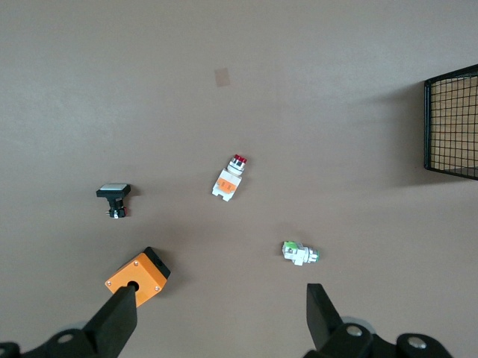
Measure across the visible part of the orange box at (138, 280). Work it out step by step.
Physical size ≈ 7.5 cm
Endpoints: (126, 264), (152, 297)
Size in pixels = sqrt((152 - 126)^2 + (297 - 264)^2) = 42 px
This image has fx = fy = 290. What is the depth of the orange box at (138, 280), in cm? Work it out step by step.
Depth = focal length * physical size / size in pixels = 290 * 7.5 / 42 = 51.8 cm
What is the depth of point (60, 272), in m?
0.576
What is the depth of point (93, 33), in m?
0.488
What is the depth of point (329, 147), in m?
0.516
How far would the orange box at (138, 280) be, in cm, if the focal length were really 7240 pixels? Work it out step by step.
Depth = focal length * physical size / size in pixels = 7240 * 7.5 / 42 = 1292.9 cm
